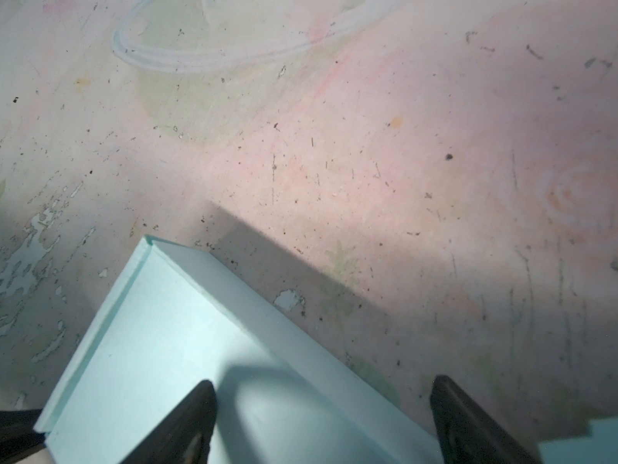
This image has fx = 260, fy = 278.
[request] Pixel 138,417 and pixel 48,321: distance? In m, please. Digits only.
[reply] 0.161
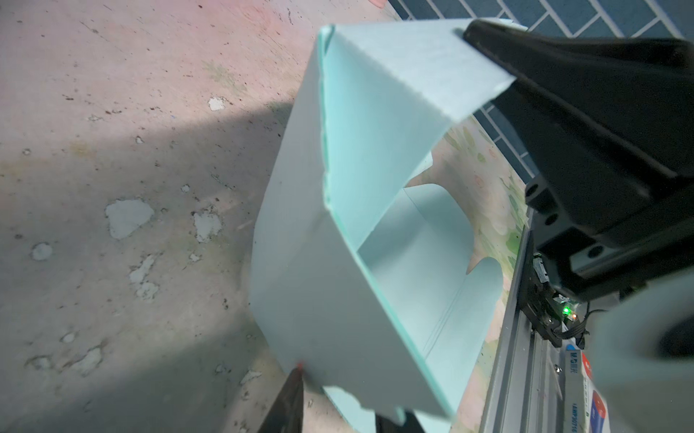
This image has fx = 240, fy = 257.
[request] Pixel 481,96 and pixel 155,123: distance? In m, please. Digits only.
[reply] 0.177
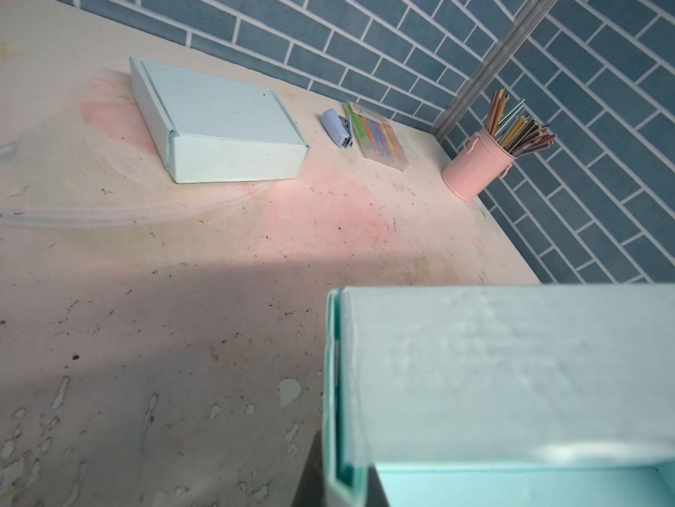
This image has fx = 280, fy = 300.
[request] Pixel 136,341 and pixel 153,297: distance? In m, please. Digits only.
[reply] 0.033
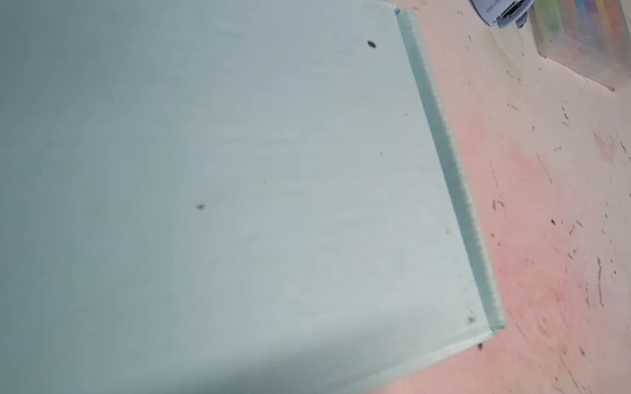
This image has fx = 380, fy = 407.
[request] Pixel 377,124 and pixel 128,54: distance? In m, please. Digits only.
[reply] 0.092
